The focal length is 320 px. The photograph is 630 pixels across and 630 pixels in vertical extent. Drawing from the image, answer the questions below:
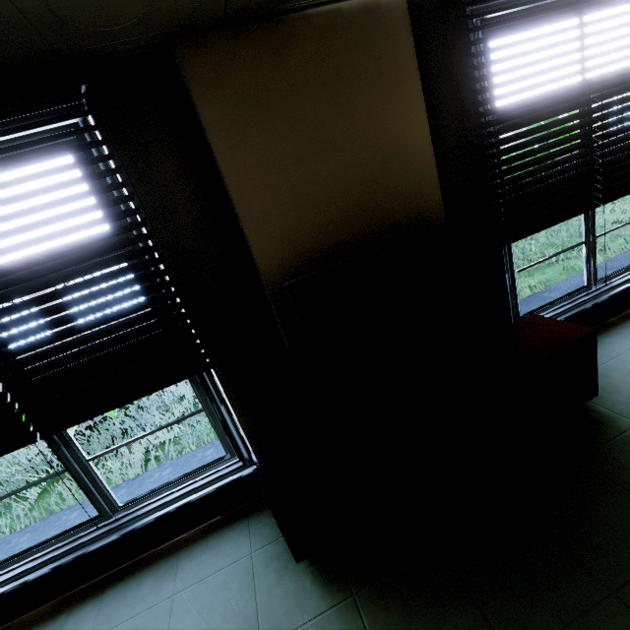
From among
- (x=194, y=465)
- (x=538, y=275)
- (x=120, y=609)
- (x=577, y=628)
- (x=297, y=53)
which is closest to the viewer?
(x=577, y=628)

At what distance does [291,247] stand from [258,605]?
200 centimetres

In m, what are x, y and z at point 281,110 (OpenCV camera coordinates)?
(-0.19, -1.12, 1.73)

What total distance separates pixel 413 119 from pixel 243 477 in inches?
105

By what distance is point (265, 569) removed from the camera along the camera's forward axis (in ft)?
6.13

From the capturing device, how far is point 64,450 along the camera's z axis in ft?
6.38

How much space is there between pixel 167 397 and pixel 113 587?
11.1 ft

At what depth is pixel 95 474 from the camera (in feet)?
6.68

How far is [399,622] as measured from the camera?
1.45 metres

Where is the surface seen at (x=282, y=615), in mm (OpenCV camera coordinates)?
(-170, 1551, 1625)

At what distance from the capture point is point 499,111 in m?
2.13

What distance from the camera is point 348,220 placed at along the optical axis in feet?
6.48

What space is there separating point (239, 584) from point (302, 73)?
291cm

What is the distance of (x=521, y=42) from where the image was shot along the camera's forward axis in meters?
2.07

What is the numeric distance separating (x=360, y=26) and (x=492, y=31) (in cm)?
103

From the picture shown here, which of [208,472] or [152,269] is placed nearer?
[152,269]

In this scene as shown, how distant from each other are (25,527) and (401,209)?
202 inches

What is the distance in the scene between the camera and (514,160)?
7.39ft

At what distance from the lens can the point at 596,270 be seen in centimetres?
286

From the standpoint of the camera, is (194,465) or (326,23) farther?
(194,465)

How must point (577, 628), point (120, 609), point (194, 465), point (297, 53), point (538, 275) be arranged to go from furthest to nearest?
point (538, 275) → point (194, 465) → point (120, 609) → point (297, 53) → point (577, 628)

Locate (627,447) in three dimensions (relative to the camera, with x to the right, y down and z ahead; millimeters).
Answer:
(1843, 781, 1857)
